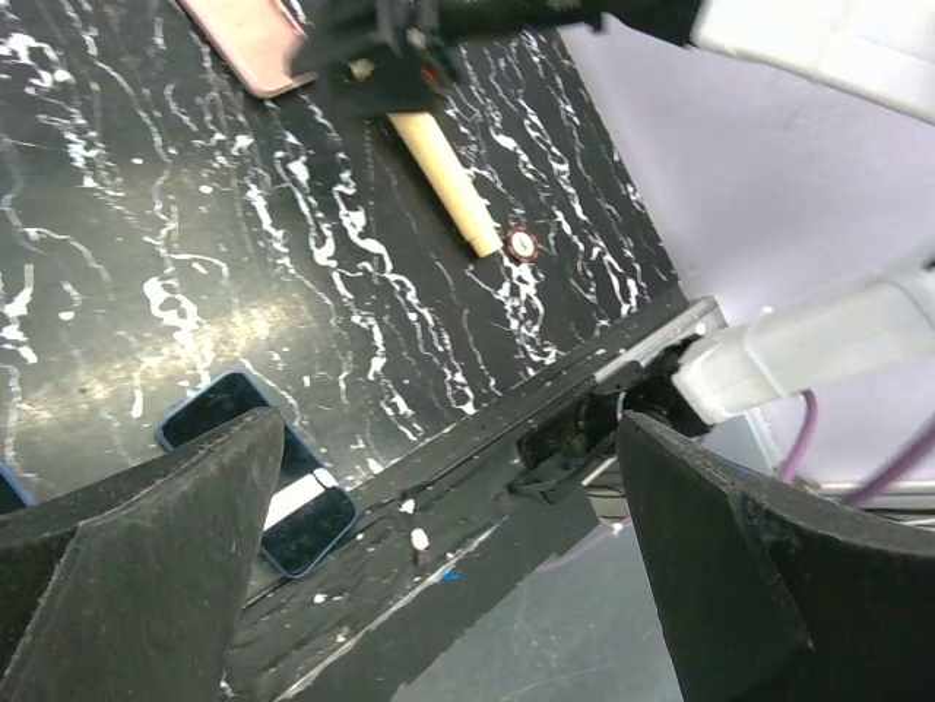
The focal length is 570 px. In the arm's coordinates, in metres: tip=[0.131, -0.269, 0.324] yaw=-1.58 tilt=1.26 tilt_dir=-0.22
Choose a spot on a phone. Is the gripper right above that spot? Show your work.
Phone: pixel (313, 511)
Where the gripper would land: (207, 498)
Error right in the image ≈ 0.072 m
Error up in the image ≈ -0.006 m
Image right, in the arm's axes = (cos(yaw), sin(yaw)) = (cos(-1.58), sin(-1.58)) = (-0.009, -1.000)
Image up, in the arm's axes = (-sin(yaw), cos(yaw)) = (1.000, -0.009)
Move = error right * image right + error up * image up = 0.072 * (-0.009, -1.000) + (-0.006) * (1.000, -0.009) = (-0.007, -0.072) m
Goal = tip + move = (0.131, -0.269) + (-0.007, -0.072) = (0.124, -0.341) m
Distance to move = sqrt((-0.007)^2 + (-0.072)^2) = 0.072 m
Lined up (within 0.02 m)? 0.072 >= 0.02, so no
